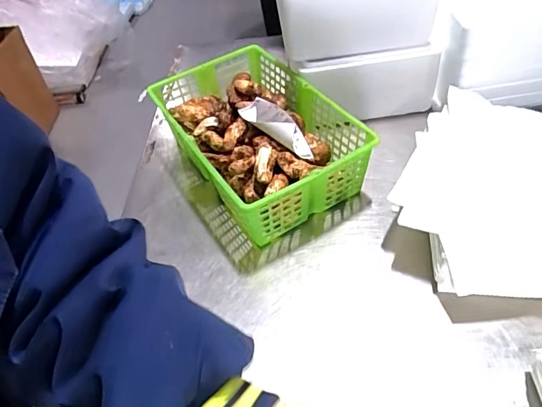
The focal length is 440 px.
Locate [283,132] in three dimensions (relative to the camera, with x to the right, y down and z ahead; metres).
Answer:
(0.019, -0.106, 0.653)

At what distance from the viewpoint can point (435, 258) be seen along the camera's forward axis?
0.523 meters

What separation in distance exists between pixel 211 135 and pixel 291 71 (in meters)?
0.176

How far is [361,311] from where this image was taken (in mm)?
542

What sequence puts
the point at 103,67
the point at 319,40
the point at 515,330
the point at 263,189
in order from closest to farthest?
the point at 515,330 → the point at 263,189 → the point at 319,40 → the point at 103,67

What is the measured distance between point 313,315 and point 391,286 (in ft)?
0.358

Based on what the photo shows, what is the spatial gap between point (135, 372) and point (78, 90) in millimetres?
2424

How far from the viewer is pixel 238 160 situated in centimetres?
64.6

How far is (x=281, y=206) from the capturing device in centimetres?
57.3

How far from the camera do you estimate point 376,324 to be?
0.529 m

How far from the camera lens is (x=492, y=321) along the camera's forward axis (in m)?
0.501

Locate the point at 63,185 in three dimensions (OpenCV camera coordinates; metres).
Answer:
(-0.145, -0.012, 0.306)

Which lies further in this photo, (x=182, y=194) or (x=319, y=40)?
(x=319, y=40)

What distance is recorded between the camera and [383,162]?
2.357 ft

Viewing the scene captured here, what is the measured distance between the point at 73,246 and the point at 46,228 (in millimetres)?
21

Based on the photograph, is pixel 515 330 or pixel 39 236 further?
pixel 515 330

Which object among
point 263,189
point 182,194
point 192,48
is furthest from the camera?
point 192,48

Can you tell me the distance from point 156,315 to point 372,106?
600 millimetres

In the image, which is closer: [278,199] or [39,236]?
[39,236]

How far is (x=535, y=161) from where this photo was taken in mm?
648

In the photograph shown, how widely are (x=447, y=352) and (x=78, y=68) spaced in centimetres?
246.8

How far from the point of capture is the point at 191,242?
2.110 ft

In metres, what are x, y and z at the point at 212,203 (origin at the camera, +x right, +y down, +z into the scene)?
(-0.093, -0.001, 0.700)
